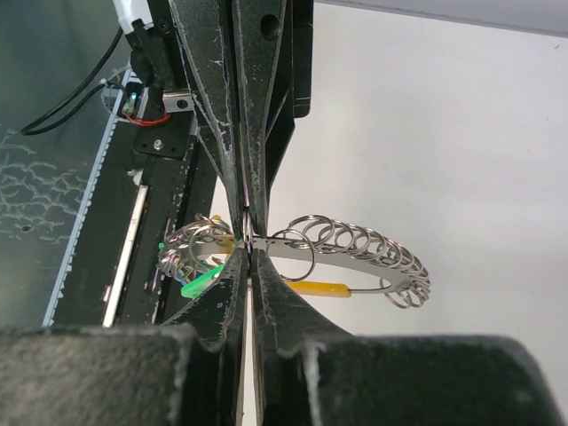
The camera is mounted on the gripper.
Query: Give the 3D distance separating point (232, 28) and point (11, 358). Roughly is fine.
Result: 6 inches
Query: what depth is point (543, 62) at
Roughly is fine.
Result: 26 inches
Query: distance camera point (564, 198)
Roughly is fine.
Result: 23 inches
